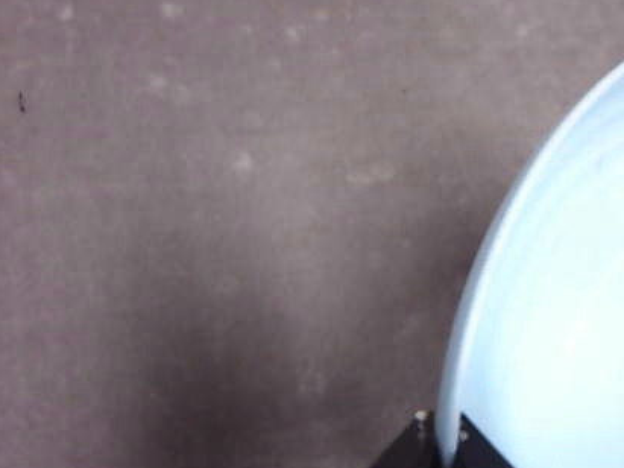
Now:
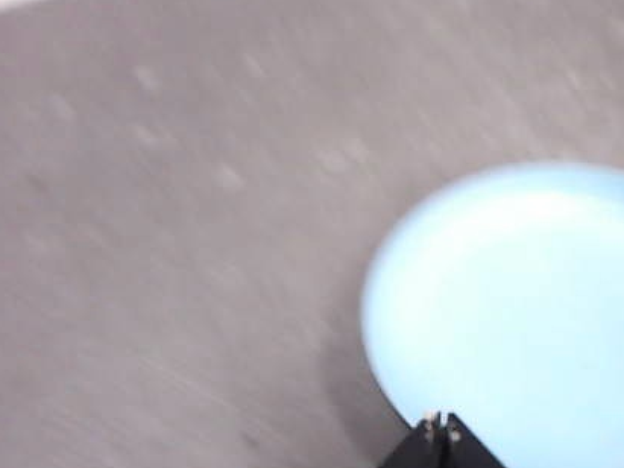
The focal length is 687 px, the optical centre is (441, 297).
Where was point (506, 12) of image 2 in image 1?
[558, 52]
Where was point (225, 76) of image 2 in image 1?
[254, 30]
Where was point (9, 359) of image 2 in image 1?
out of view
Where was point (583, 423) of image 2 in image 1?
out of view
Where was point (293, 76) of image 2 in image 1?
[329, 56]
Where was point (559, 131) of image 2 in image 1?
hidden
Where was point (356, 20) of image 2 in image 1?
[405, 6]
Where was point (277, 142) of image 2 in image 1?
[300, 134]
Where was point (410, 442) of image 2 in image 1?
on the gripper
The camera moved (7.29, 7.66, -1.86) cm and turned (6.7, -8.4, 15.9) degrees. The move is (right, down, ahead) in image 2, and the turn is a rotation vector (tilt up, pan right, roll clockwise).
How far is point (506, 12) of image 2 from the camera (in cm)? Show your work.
Match in image 1: (558, 52)
Lens distortion: small
With the camera's turn undone = (558, 52) rotated by (-6.7, 8.4, -15.9) degrees = (596, 97)
Disparity in x = 596 - 506 = 90 px
Pixels from centre = 596 - 441 = 155 px
Depth = (focal length * move right - pixels from centre * move ahead) / disparity = (687 * 7.29 - 155 * (-1.86)) / 90 = (5008.23 - (-288.3)) / 90 = 5296.53 / 90 = 58.9 cm
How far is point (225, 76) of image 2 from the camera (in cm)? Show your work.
Match in image 1: (254, 30)
Lens distortion: small
With the camera's turn undone = (254, 30) rotated by (-6.7, 8.4, -15.9) degrees = (312, 168)
Disparity in y = 168 - 76 = 92 px
Pixels from centre = 168 - 297 = -129 px
Depth = (focal length * move down - pixels from centre * move ahead) / disparity = (687 * 7.66 - (-129) * (-1.86)) / 92 = (5262.42 - 239.94) / 92 = 5022.48 / 92 = 54.6 cm
